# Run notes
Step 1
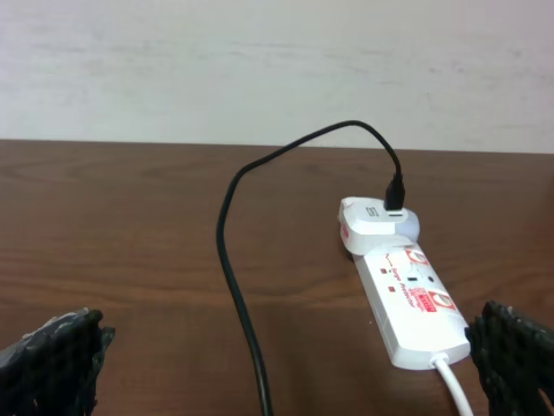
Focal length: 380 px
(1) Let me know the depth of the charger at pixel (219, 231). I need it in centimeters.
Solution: 40.5 centimetres
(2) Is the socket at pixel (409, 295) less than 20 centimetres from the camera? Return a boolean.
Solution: false
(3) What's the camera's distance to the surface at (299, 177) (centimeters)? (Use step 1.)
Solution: 52.2 centimetres
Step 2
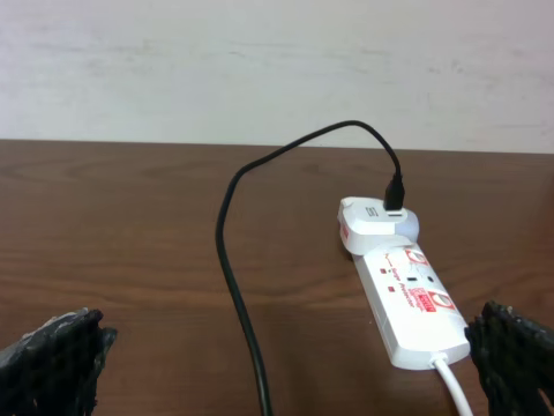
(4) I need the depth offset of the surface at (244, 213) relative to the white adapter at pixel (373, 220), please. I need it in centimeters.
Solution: 7.9 centimetres
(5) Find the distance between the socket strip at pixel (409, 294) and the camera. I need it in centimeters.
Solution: 30.1 centimetres
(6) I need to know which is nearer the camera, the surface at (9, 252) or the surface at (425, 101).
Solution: the surface at (9, 252)
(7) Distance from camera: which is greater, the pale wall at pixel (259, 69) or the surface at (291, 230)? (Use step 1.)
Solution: the pale wall at pixel (259, 69)
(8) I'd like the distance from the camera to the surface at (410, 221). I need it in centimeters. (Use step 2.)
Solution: 36.7 centimetres
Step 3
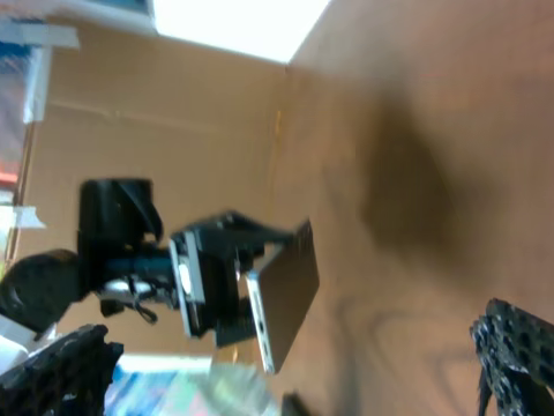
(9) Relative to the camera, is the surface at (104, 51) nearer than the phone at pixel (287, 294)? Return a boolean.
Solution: false
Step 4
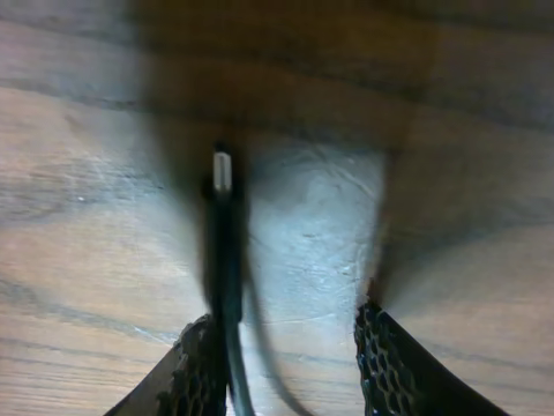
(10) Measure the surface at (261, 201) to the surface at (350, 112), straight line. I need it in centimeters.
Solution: 2.4 centimetres
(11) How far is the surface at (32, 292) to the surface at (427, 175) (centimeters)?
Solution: 9.8 centimetres
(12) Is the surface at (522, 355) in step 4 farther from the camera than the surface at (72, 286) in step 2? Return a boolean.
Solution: false
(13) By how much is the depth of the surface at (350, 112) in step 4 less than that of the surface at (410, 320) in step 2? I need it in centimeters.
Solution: 21.9 centimetres
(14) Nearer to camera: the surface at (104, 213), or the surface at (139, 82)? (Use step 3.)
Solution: the surface at (104, 213)
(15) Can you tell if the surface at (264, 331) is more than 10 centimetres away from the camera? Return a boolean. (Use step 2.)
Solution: true
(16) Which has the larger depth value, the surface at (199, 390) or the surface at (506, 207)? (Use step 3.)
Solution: the surface at (199, 390)
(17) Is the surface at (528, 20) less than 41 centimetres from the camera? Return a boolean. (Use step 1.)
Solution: false
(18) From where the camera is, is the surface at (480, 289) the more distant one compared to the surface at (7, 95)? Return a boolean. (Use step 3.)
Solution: false
